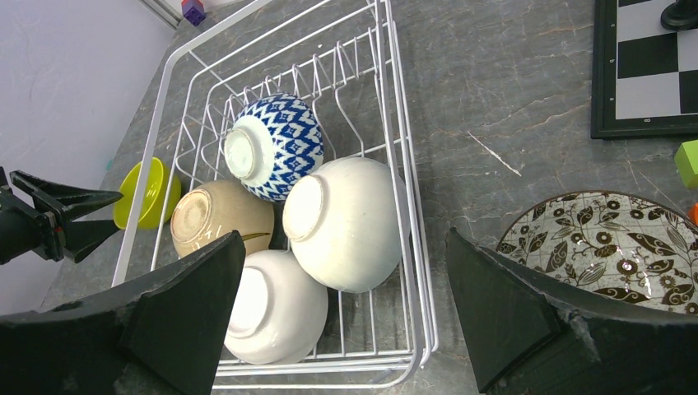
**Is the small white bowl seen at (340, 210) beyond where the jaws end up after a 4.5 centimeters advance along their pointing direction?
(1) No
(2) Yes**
(2)

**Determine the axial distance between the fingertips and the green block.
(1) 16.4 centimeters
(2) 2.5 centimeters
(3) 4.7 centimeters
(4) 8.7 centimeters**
(4)

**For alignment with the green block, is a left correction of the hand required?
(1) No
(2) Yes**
(1)

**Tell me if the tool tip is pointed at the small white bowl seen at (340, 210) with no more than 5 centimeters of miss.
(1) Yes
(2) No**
(2)

